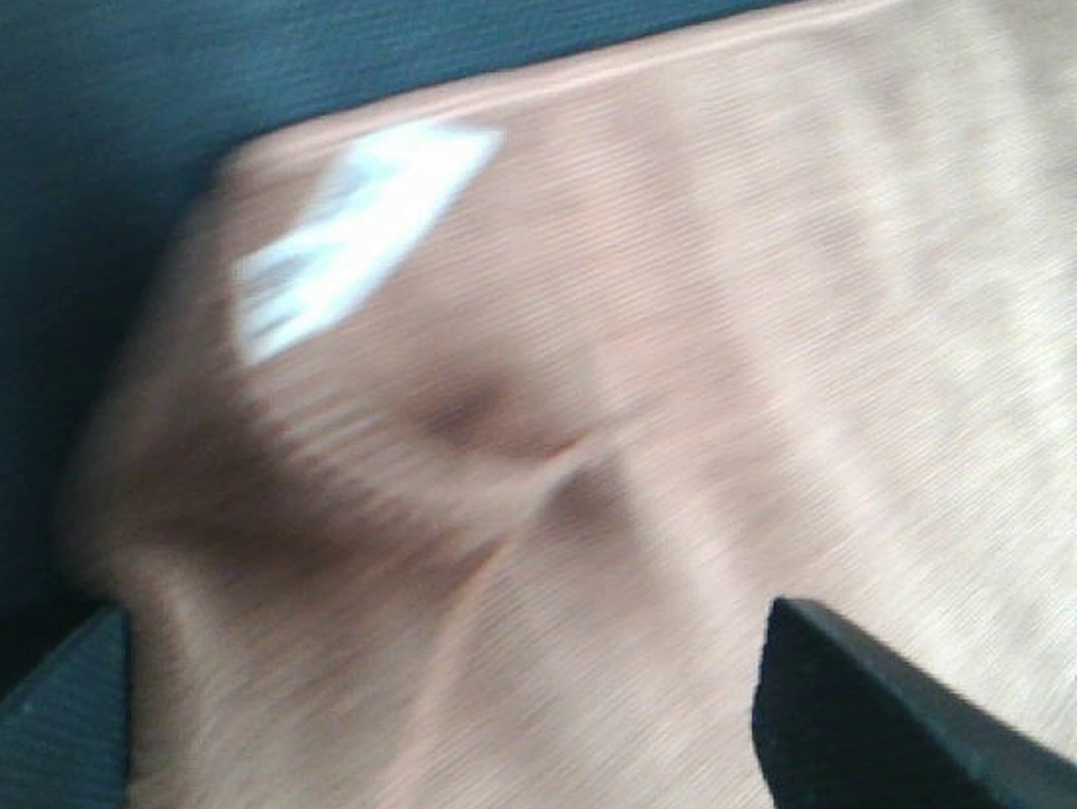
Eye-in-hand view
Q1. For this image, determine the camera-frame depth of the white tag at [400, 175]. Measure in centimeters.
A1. 13.9 centimeters.

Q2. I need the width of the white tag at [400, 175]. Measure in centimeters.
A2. 1.5 centimeters.

